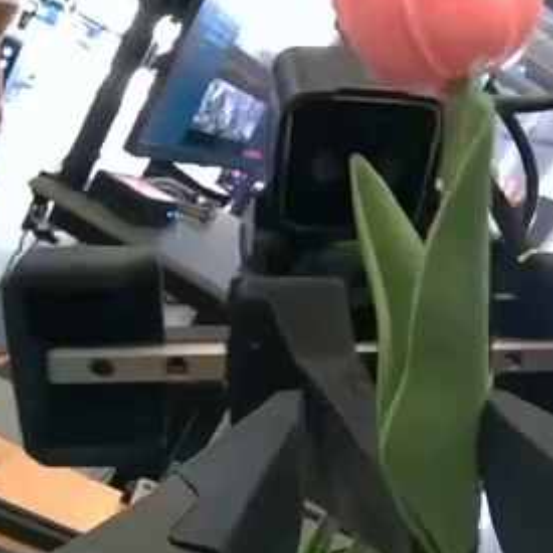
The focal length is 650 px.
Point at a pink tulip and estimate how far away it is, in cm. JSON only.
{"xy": [433, 13], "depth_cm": 8.9}
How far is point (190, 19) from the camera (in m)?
0.920
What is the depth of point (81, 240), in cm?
106.9
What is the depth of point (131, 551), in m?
0.060
